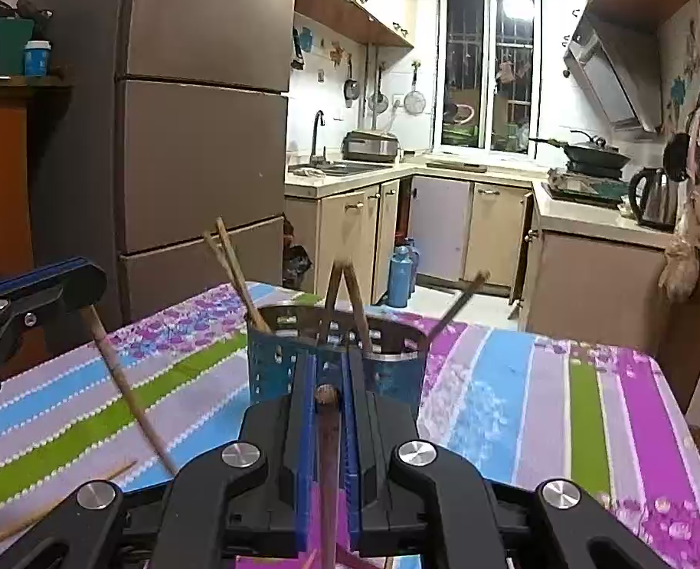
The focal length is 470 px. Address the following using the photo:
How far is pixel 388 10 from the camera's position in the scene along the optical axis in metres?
2.502

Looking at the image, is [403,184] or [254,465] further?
[403,184]

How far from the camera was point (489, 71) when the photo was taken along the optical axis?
10.355 feet

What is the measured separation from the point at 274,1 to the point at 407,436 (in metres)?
1.264

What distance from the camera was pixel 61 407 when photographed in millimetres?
439

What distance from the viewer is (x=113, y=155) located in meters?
0.822

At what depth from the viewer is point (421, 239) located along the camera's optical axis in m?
3.119

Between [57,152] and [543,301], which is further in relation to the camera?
[543,301]

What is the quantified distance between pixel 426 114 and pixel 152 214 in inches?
111.32

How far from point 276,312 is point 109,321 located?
2.348 ft

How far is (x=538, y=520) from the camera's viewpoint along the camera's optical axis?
6.8cm

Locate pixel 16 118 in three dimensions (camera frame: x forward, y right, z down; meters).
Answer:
(0.770, -0.705, -0.336)

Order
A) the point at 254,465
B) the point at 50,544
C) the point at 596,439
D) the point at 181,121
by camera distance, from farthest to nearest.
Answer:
the point at 181,121 > the point at 596,439 > the point at 254,465 > the point at 50,544

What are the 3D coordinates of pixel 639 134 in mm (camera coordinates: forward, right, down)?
(1895, 1422, -685)

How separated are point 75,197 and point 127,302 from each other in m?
0.273

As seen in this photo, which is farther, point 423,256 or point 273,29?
point 423,256

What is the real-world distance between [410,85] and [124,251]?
115.59 inches

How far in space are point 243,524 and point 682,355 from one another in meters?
1.599

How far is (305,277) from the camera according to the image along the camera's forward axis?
181.7cm

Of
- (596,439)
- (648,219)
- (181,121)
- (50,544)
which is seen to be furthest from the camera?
(648,219)

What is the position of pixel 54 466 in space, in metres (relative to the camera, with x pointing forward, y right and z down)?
(0.351, -0.267, 0.176)

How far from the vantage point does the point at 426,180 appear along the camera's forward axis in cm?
301.5

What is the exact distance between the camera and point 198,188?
3.301 ft
